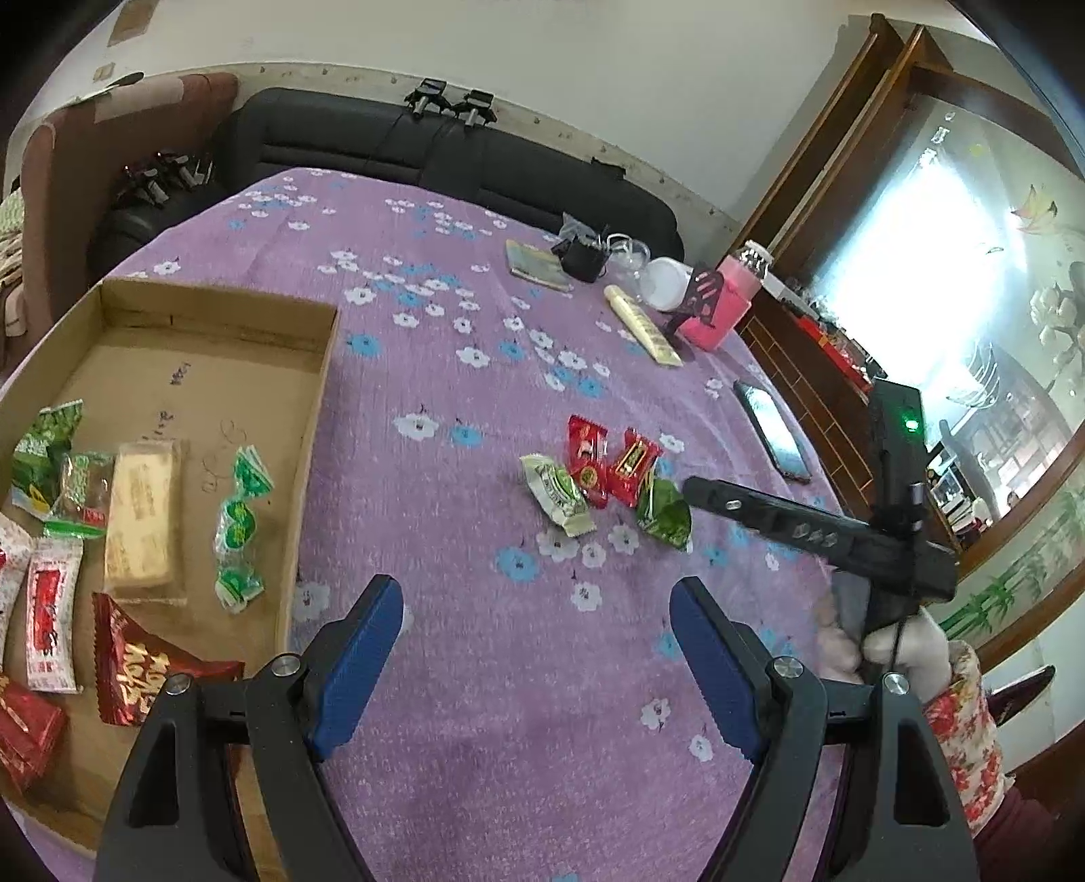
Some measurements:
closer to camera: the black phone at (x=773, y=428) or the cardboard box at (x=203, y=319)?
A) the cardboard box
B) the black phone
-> A
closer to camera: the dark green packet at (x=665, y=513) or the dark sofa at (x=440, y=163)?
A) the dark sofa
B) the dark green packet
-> B
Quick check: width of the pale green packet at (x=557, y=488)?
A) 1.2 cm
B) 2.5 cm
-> B
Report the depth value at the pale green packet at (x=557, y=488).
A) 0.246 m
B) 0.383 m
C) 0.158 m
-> A
